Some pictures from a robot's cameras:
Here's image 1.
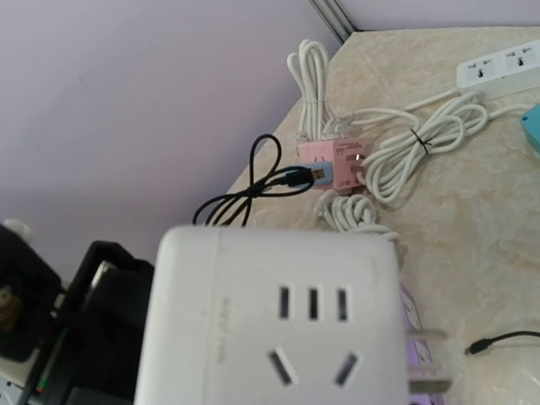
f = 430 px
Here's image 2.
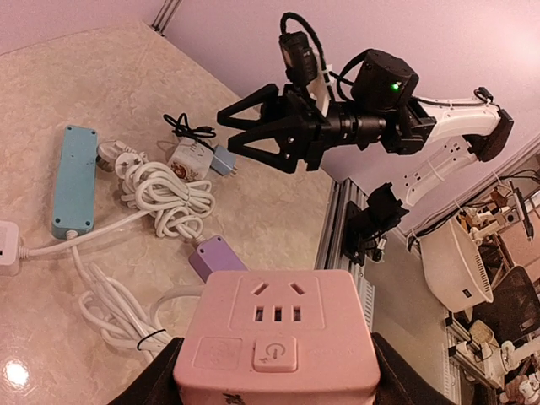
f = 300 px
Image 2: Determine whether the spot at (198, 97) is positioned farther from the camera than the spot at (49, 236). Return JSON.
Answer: {"answer": true}
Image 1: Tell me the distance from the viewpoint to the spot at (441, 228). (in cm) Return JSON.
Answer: {"answer_cm": 43}
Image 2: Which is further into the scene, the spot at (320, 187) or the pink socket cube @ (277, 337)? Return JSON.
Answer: {"answer": "spot at (320, 187)"}
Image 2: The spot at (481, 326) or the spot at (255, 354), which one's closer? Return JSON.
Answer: {"answer": "spot at (255, 354)"}
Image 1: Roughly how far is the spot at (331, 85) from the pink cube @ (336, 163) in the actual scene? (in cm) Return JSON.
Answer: {"answer_cm": 28}
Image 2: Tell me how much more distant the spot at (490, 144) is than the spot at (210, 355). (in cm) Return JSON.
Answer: {"answer_cm": 36}
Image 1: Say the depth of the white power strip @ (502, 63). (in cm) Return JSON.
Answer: {"answer_cm": 46}
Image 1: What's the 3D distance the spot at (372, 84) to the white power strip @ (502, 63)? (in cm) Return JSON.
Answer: {"answer_cm": 23}
